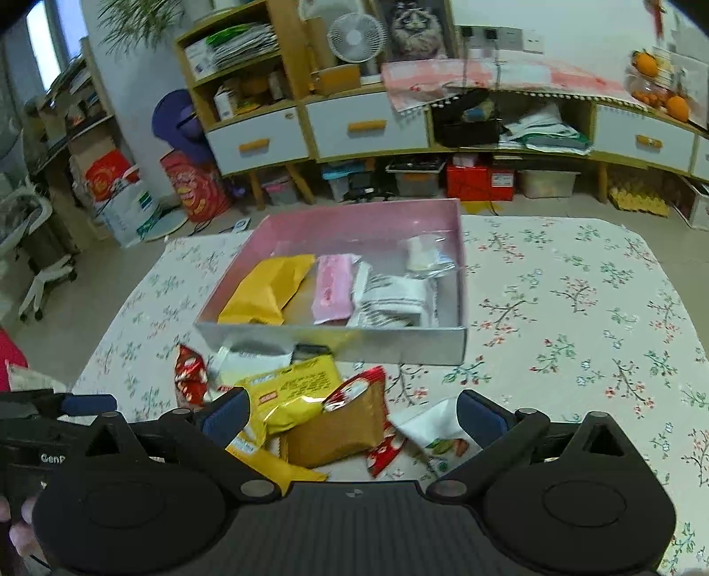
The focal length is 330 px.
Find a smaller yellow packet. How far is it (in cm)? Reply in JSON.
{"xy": [259, 298], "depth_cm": 30.7}
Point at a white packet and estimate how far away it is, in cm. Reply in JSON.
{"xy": [434, 429], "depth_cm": 18.0}
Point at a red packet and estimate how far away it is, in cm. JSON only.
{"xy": [190, 371], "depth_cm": 25.6}
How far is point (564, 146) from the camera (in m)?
0.77
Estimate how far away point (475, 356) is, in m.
0.27
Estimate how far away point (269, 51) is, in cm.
73.8
